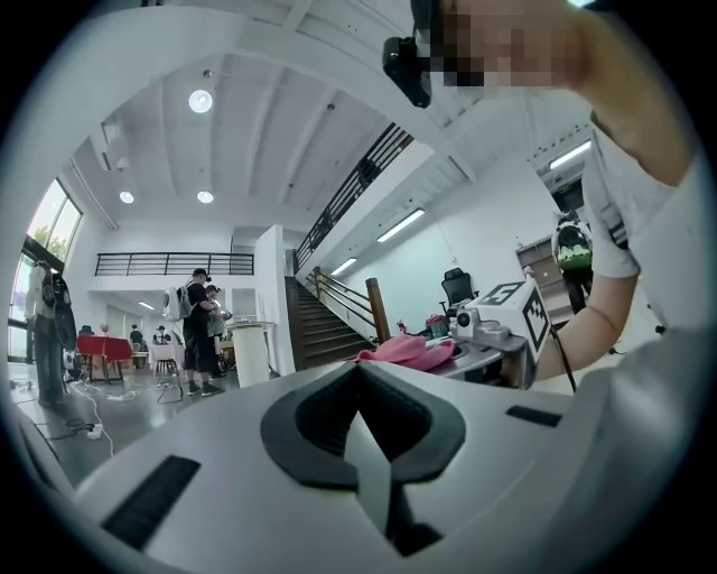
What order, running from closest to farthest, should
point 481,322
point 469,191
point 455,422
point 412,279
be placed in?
point 455,422 < point 481,322 < point 469,191 < point 412,279

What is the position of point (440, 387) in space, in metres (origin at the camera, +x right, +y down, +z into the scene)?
(0.039, 0.049, 0.067)

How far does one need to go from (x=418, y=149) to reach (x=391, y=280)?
9.141 feet

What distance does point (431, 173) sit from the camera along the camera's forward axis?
7.021 ft

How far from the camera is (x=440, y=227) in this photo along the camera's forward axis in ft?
10.108

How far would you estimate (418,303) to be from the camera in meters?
3.520

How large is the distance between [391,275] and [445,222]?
1703 millimetres

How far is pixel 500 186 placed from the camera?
212.6 centimetres

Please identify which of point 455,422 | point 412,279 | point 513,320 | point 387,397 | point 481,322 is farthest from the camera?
point 412,279

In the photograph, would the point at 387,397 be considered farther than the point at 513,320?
No

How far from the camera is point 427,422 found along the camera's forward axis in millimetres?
51

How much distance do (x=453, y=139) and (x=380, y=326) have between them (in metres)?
2.946

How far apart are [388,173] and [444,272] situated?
2088 millimetres

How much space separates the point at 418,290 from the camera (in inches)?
138.73

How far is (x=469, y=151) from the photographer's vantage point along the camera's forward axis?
1879mm

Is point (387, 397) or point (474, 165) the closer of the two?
point (387, 397)

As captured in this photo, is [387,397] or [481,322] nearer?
[387,397]

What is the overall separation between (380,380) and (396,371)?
12 mm

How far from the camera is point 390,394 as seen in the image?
0.240 feet

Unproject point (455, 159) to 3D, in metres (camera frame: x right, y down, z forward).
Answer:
(1.463, -1.850, 1.979)

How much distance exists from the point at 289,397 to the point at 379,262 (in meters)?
4.344

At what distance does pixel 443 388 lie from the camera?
66mm

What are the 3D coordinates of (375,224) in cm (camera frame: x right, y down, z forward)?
(38.8, -123.6, 343.1)
